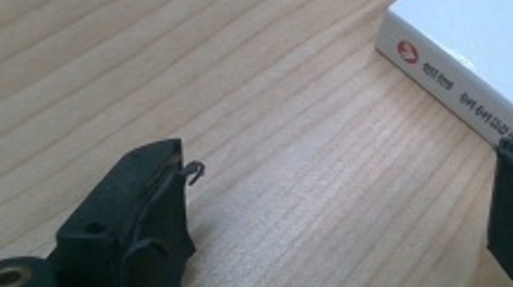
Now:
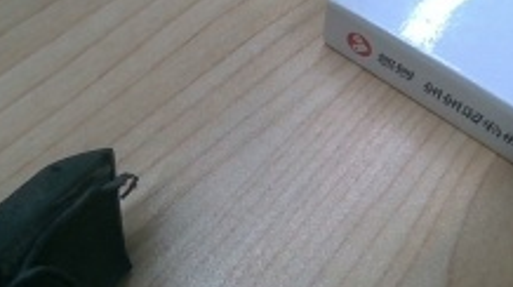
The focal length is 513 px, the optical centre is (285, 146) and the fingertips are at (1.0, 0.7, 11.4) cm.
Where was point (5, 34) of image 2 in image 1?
[83, 18]
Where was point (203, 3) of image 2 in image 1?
[264, 5]
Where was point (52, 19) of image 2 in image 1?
[126, 9]
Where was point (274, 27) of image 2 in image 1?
[328, 31]
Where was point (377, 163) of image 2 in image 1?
[419, 157]
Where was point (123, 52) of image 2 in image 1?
[192, 43]
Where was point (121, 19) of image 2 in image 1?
[189, 14]
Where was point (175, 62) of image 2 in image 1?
[240, 56]
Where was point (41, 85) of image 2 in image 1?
[118, 67]
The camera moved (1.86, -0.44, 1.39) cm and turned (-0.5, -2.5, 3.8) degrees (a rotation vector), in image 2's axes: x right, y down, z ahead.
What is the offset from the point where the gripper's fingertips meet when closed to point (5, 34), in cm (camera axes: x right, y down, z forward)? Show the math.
In image 1: (83, 18)
Lens distortion: small
Without the rotation = (83, 18) rotated by (0.5, 2.5, -3.8) degrees = (100, 28)
Disparity in x = 100 - 5 = 95 px
Pixels from centre = 100 - 285 = -185 px
Depth = (focal length * move right - pixels from centre * move ahead) / disparity = (513 * 1.86 - (-185) * 1.39) / 95 = (954.18 - (-257.15)) / 95 = 1211.33 / 95 = 12.8 cm
Right of the camera = (x - centre x) * depth / focal length = (5 - 285) * 12.8 / 513 = -7.0 cm
Down from the camera = (y - centre y) * depth / focal length = (34 - 146) * 12.8 / 513 = -2.8 cm
Offset = (right, down, depth) - fingertips = (-7.0, -2.8, 12.8) - (1.0, 0.7, 11.4) = (-8.0, -3.5, 1.4) cm
Between the fingers? no
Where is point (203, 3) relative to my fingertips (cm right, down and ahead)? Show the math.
In image 1: (264, 5)
Lens distortion: small
Without the rotation = (264, 5) rotated by (0.5, 2.5, -3.8) degrees = (277, 1)
Disparity in x = 277 - 203 = 74 px
Pixels from centre = 277 - 285 = -8 px
Depth = (focal length * move right - pixels from centre * move ahead) / disparity = (513 * 1.86 - (-8) * 1.39) / 74 = (954.18 - (-11.12)) / 74 = 965.3 / 74 = 13.0 cm
Right of the camera = (x - centre x) * depth / focal length = (203 - 285) * 13.0 / 513 = -2.1 cm
Down from the camera = (y - centre y) * depth / focal length = (3 - 146) * 13.0 / 513 = -3.6 cm
Offset = (right, down, depth) - fingertips = (-2.1, -3.6, 13.0) - (1.0, 0.7, 11.4) = (-3.1, -4.3, 1.6) cm
Between the fingers? no
